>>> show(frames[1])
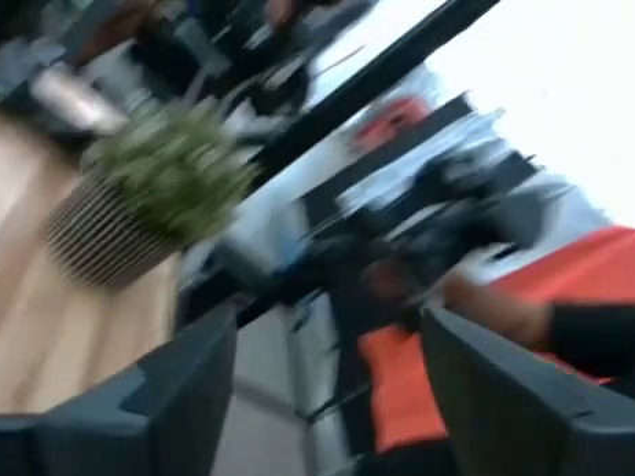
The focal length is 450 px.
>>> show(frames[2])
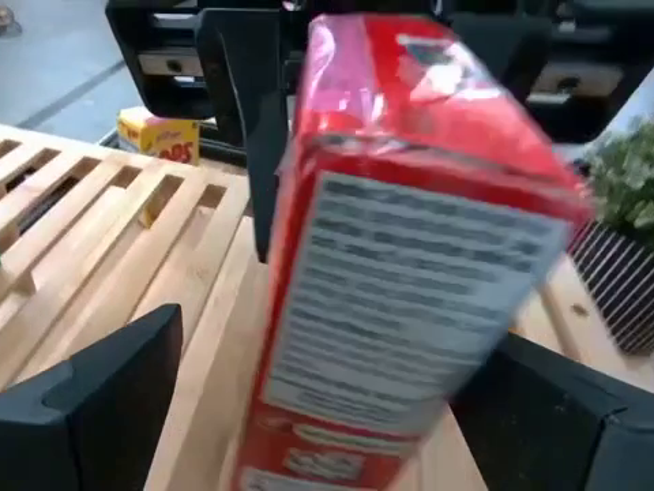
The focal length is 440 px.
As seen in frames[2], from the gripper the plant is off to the right.
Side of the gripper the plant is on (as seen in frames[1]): left
